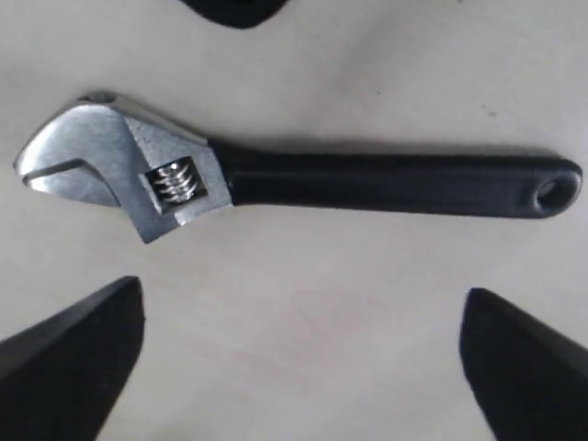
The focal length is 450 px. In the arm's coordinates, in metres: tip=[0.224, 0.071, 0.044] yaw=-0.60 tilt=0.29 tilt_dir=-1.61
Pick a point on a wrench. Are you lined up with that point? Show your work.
Wrench: pixel (304, 175)
Spot straight below the gripper: (272, 208)
Offset right in the picture: about 0.010 m
Offset up in the picture: about 0.019 m
Picture right, in the arm's axes = (cos(yaw), sin(yaw)) = (cos(-0.60), sin(-0.60)) = (0.825, -0.565)
Picture up, in the arm's axes = (-sin(yaw), cos(yaw)) = (0.565, 0.825)
Move = offset right * picture right + offset up * picture up = 0.010 * (0.825, -0.565) + 0.019 * (0.565, 0.825) = (0.019, 0.010) m
Goal = tip + move = (0.224, 0.071) + (0.019, 0.010) = (0.243, 0.081) m
Length of the move = sqrt(0.019^2 + 0.010^2) = 0.021 m
Lined up (within 0.02 m)? 0.021 >= 0.02, so no
